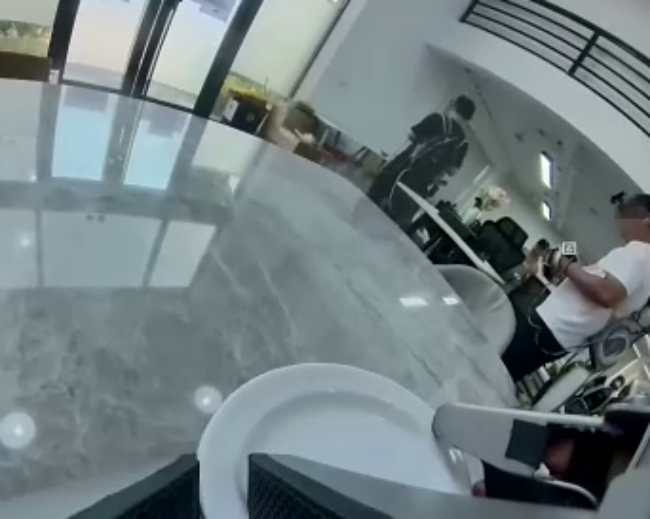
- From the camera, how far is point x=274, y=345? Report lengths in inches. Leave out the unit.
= 6.9
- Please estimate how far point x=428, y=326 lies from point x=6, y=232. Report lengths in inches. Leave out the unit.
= 17.2
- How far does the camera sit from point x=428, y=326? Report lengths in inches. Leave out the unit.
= 15.2
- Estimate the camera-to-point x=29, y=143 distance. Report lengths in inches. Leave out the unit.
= 6.5
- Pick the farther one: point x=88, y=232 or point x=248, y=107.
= point x=248, y=107
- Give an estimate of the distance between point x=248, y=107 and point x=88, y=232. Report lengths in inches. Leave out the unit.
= 126.7
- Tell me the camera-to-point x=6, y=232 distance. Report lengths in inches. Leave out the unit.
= 3.9
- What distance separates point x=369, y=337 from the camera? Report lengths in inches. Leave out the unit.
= 10.3
